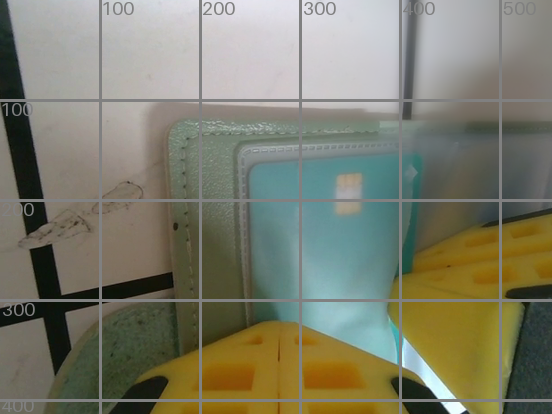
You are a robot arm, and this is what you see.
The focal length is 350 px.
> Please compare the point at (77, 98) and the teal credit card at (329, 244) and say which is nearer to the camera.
The point at (77, 98).
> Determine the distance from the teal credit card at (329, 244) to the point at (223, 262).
1.2 inches.
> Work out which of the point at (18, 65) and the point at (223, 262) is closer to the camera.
The point at (18, 65).
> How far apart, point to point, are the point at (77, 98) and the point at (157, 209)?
1.0 inches.
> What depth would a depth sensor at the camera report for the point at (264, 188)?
3.3 inches.
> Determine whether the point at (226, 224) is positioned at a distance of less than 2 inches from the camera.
No.
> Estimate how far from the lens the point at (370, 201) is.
4.0 inches.
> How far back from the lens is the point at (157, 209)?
3.1 inches.
